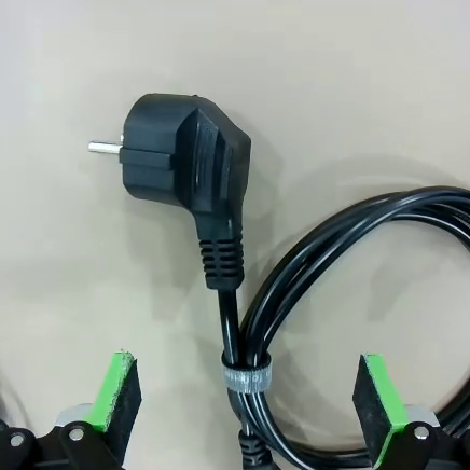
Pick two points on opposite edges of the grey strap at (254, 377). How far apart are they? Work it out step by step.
Actual size: about 1.9 cm
Edge pixels: (225, 378), (271, 377)
Apparent size = sqrt((271 - 225)^2 + (378 - 377)^2) = 46 px
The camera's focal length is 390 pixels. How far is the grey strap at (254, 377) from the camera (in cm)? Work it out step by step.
Distance from the camera = focal length * actual size / apparent size = 390 * 1.9 / 46 = 16.1 cm
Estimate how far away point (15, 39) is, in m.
0.13
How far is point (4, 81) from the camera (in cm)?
13.3
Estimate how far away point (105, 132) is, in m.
0.14
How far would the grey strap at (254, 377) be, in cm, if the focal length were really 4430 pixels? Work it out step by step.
Distance from the camera = focal length * actual size / apparent size = 4430 * 1.9 / 46 = 183.0 cm
